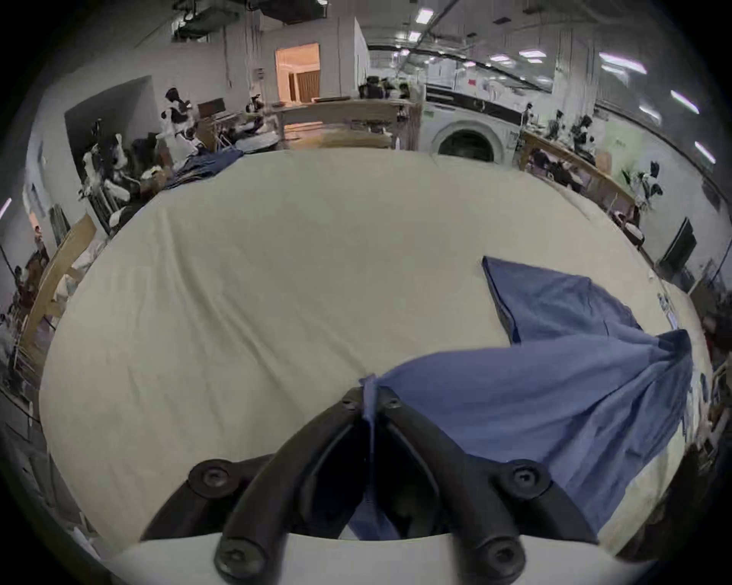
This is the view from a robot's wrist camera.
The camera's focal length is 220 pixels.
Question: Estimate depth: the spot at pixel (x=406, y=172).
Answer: About 49.4 cm.

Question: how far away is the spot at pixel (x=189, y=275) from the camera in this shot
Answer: Maybe 24.8 cm.

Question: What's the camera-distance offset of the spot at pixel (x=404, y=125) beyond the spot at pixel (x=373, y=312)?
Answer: 85.0 cm, approximately.

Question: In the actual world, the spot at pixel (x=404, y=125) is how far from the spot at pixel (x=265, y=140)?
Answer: My estimate is 273.1 cm.

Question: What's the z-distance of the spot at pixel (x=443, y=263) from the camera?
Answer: 27.3 cm.

